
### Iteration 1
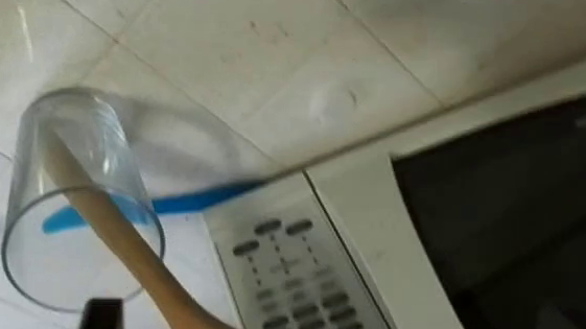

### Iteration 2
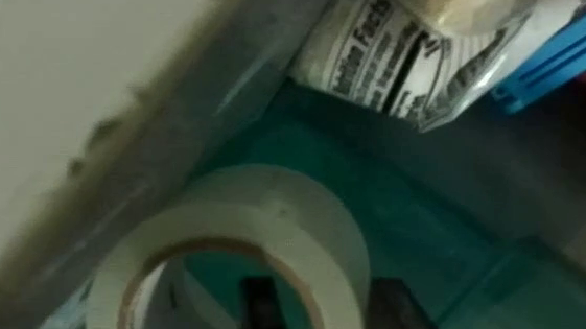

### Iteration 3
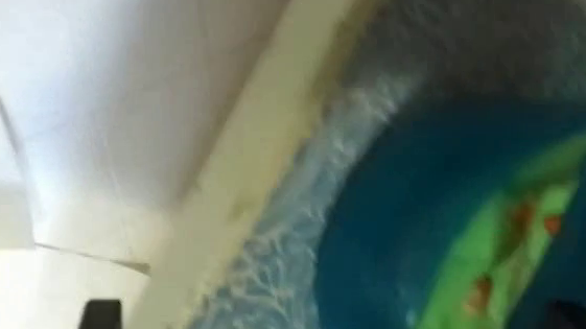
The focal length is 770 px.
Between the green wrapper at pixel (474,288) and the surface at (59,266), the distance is 48.0 cm.
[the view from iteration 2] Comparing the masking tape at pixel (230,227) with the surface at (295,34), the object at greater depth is the surface at (295,34).
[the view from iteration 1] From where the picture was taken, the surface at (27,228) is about 41.4 cm away.
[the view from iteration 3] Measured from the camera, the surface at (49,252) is 59.9 cm away.
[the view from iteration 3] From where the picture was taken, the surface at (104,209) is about 62.1 cm away.
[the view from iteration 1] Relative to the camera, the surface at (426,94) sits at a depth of 58.8 cm.
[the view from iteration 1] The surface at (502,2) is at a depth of 56.5 cm.
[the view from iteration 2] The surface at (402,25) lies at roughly 19.5 cm from the camera.
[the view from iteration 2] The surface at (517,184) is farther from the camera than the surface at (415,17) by 5.2 cm.
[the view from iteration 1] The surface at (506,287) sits 43.7 cm from the camera.
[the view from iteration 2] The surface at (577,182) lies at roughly 24.7 cm from the camera.
